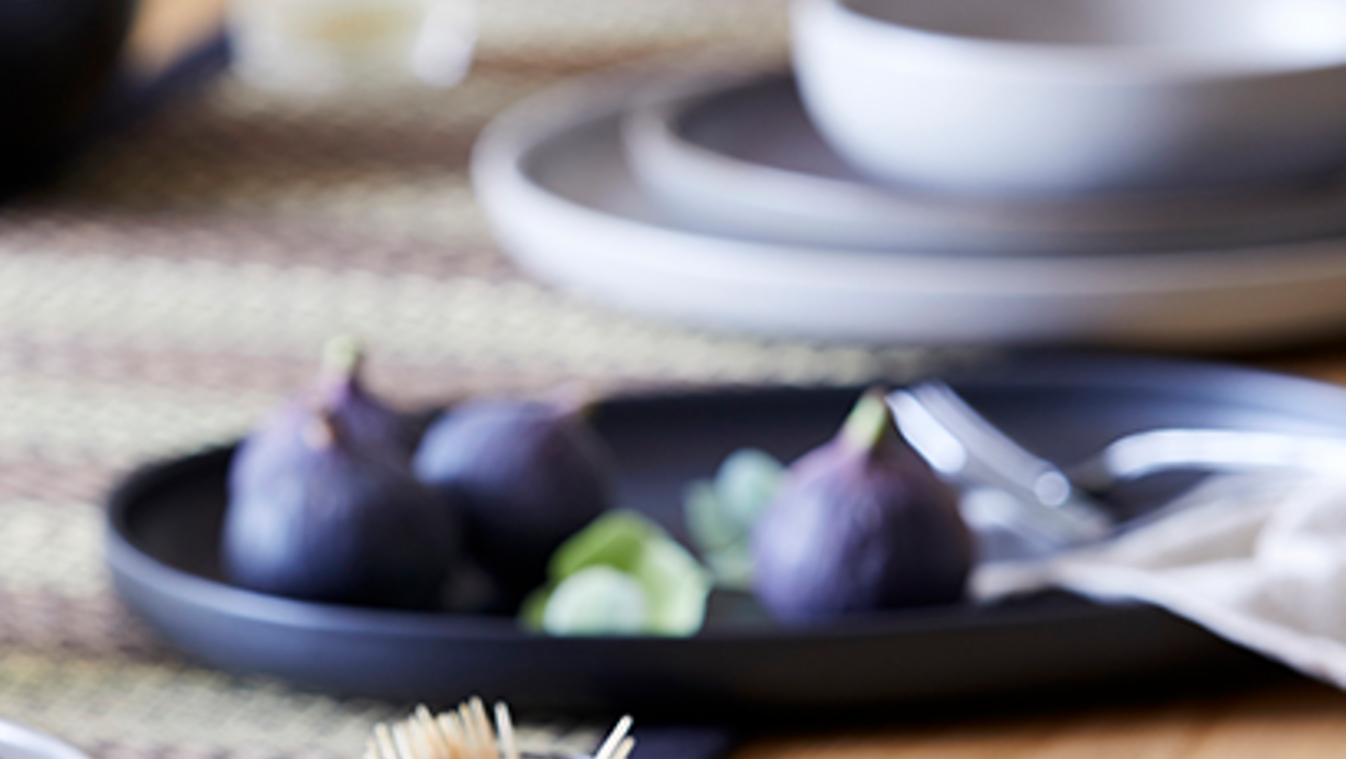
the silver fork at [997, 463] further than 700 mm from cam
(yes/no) yes
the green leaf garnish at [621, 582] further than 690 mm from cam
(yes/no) yes
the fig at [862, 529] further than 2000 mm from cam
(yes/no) no
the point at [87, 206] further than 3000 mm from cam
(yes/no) no
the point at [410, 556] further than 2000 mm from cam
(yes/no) no
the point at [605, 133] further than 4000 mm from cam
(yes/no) no
